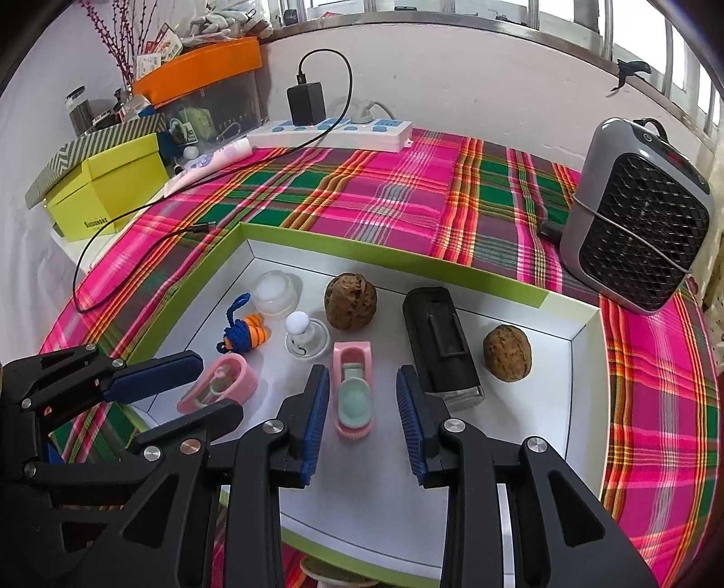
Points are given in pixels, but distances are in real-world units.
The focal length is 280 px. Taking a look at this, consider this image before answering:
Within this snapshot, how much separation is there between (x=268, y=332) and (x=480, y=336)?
4.88 inches

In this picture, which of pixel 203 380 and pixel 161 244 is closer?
pixel 203 380

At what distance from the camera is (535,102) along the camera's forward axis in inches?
11.63

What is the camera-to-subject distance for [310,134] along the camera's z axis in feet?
1.087

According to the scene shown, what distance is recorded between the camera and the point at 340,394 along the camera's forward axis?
4.50 inches

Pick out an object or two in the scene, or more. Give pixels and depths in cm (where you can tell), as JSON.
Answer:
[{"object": "pink toy toilet", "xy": [353, 389], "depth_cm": 11.5}, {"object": "large walnut", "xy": [351, 303], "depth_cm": 14.2}, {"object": "yellow box", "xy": [109, 190]}, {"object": "grey heater", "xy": [643, 235]}, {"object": "black box", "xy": [441, 344], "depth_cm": 12.5}, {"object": "clear round lid", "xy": [276, 292]}]

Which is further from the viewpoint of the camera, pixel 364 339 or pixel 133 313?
pixel 133 313

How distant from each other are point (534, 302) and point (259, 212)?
0.787 ft

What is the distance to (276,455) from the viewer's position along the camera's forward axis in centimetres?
6.9

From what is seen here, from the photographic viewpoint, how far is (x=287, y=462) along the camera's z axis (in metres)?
0.067

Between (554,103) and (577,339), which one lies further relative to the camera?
(554,103)

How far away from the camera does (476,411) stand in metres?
0.124

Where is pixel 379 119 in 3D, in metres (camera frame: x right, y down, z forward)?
(0.028, -0.268, 0.341)

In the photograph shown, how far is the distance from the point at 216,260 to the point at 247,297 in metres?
0.047

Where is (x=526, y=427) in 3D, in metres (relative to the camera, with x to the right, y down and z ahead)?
(0.085, 0.064, 0.115)

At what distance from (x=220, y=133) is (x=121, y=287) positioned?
373 millimetres

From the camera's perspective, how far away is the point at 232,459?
65 millimetres

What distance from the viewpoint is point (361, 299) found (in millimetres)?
143
